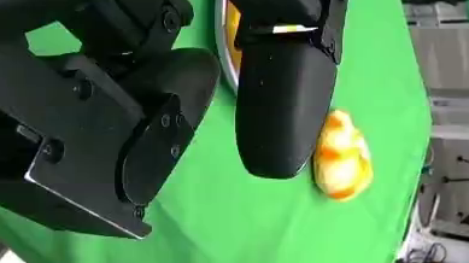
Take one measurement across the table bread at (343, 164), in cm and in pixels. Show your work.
True span ≈ 10.2 cm
Edge pixels: (343, 111), (343, 200)
Span in the image = 200 - 111 = 89 px
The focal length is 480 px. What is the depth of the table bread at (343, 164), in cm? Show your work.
Distance = focal length × true span / span in the image = 480 × 10.2 / 89 = 55.0 cm
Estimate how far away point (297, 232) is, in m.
0.510
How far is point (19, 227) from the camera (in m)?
0.288
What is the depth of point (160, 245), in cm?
35.2
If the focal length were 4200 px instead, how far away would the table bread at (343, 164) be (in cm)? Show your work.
Distance = focal length × true span / span in the image = 4200 × 10.2 / 89 = 481.3 cm
